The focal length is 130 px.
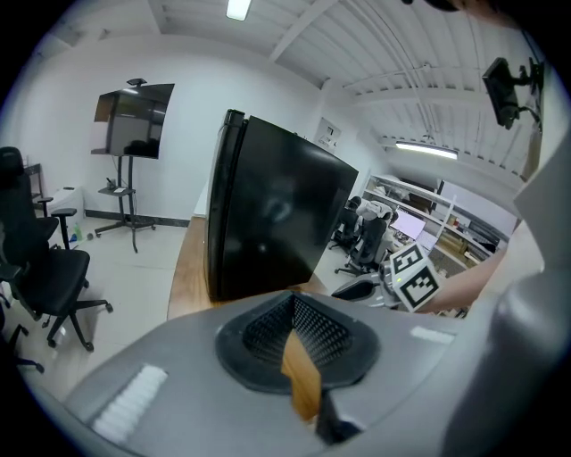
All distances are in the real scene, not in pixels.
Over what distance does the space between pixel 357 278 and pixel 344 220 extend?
2361 millimetres

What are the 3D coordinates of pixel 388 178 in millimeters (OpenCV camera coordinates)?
(2447, -1174, 2711)

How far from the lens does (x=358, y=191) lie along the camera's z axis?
2.95 m

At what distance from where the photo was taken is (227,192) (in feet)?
0.78

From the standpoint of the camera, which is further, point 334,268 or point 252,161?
point 334,268

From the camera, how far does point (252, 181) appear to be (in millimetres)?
247

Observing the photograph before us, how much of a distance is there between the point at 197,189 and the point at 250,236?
181.9 cm

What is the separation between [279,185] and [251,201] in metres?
0.07

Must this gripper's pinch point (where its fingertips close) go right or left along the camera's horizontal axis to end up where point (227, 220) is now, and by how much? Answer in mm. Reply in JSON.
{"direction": "left", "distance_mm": 128}

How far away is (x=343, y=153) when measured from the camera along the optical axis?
7.172 ft

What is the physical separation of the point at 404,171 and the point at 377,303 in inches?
191.81

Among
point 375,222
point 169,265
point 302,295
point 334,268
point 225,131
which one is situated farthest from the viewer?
point 334,268

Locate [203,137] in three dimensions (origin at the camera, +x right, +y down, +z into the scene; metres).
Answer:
(-1.042, -1.110, 1.347)

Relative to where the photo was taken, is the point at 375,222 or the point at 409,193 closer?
the point at 375,222

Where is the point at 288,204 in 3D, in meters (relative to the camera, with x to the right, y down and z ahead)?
(0.003, -0.051, 0.311)

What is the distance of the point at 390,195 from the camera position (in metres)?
3.06

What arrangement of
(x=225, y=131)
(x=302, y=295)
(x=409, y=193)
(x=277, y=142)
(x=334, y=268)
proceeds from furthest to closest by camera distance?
1. (x=409, y=193)
2. (x=334, y=268)
3. (x=277, y=142)
4. (x=225, y=131)
5. (x=302, y=295)

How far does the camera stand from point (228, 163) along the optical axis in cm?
21.5

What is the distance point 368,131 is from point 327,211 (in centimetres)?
320.7

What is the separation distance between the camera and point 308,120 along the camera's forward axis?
65.82 inches

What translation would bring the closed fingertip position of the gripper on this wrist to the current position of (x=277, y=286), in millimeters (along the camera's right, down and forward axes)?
(-41, 161, 342)

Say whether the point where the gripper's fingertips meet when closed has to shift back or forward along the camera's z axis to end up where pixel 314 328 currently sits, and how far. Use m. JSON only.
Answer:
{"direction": "back", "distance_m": 0.031}

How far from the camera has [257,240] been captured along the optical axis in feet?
1.04

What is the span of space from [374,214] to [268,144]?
1.60m

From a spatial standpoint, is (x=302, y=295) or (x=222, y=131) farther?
(x=222, y=131)

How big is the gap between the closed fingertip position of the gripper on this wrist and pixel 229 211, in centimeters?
20.6

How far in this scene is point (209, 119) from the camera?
1.26 meters
